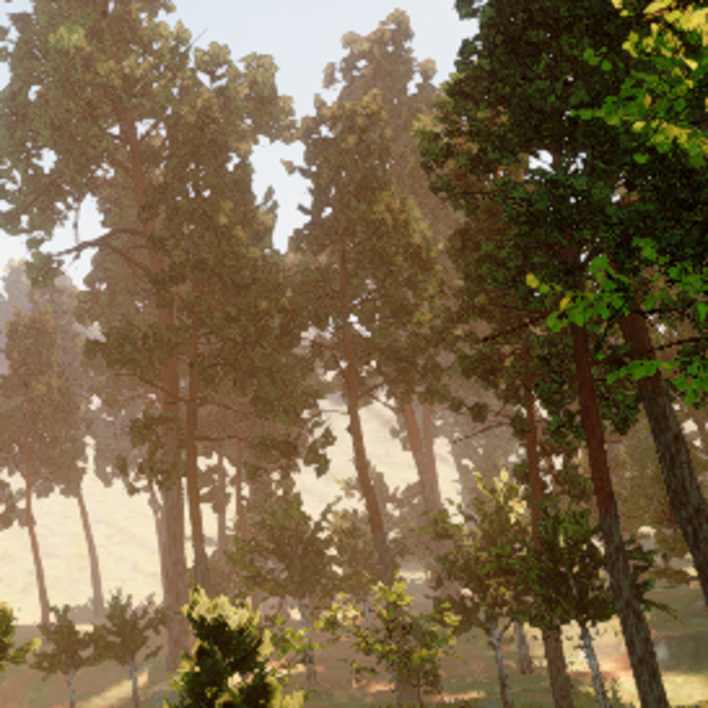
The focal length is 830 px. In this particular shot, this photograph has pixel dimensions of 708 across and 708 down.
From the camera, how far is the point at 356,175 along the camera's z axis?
147ft

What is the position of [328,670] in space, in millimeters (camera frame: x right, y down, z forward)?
(-1710, 17034, 44736)

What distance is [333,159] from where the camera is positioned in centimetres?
4324

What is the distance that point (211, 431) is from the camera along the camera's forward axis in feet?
187

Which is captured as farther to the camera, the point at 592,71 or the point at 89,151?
the point at 89,151

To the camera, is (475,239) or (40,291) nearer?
(475,239)

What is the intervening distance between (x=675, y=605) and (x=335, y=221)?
27439mm

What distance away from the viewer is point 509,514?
1706 inches

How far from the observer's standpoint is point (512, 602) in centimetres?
3916

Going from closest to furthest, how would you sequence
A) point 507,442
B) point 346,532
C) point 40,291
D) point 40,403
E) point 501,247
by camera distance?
point 501,247
point 346,532
point 40,403
point 40,291
point 507,442

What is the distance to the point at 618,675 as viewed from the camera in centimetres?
4128

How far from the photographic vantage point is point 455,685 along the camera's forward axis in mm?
40704

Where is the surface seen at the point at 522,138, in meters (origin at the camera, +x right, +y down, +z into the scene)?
(4.44, -6.04, 25.03)

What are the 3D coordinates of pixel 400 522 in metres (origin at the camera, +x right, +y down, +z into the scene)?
(3.29, 14.33, 71.99)

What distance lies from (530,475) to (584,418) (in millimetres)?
11485

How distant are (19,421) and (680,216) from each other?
4919 cm

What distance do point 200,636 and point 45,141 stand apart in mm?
39469

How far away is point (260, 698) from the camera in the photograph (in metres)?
13.3

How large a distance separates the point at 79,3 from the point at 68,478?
1269 inches

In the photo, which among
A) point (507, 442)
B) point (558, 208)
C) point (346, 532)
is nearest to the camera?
point (558, 208)

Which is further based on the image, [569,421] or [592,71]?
[569,421]

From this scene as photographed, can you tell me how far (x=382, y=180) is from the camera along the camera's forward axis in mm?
45040

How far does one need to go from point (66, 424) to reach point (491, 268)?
41.6m
